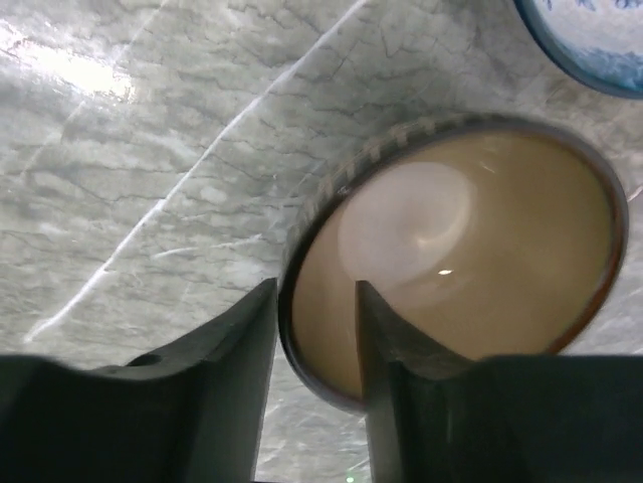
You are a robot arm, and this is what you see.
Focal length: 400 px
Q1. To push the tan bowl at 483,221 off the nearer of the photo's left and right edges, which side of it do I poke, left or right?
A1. left

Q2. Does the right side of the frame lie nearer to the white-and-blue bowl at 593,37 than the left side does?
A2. yes

